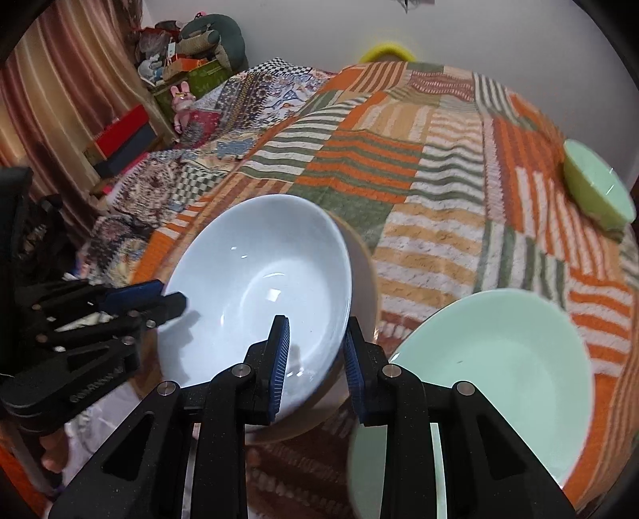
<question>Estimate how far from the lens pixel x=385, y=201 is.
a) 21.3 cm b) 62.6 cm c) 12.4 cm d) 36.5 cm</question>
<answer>a</answer>
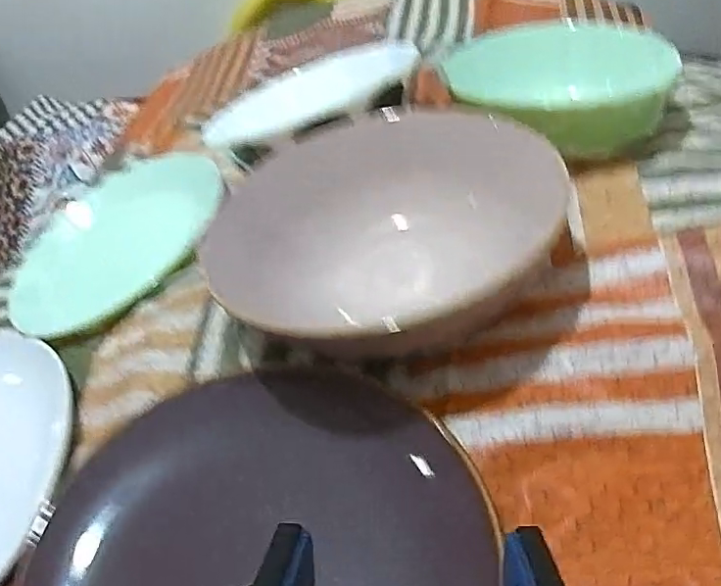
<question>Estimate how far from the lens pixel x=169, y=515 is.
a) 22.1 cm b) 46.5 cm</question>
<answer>a</answer>
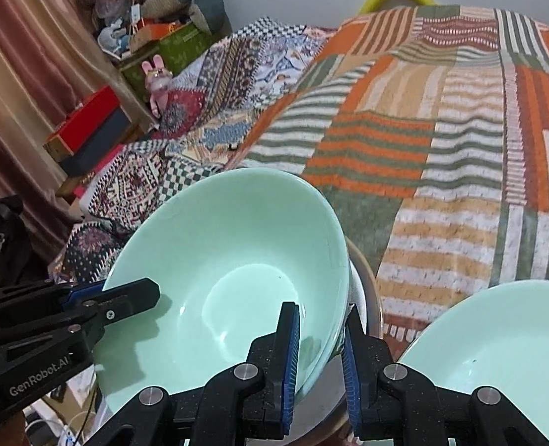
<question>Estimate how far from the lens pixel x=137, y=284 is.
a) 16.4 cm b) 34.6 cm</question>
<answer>a</answer>
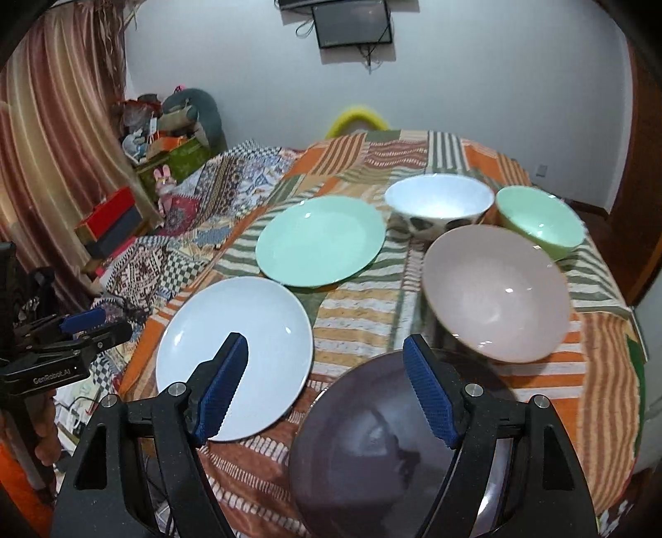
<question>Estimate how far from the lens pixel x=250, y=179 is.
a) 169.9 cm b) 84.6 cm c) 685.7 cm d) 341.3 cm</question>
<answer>b</answer>
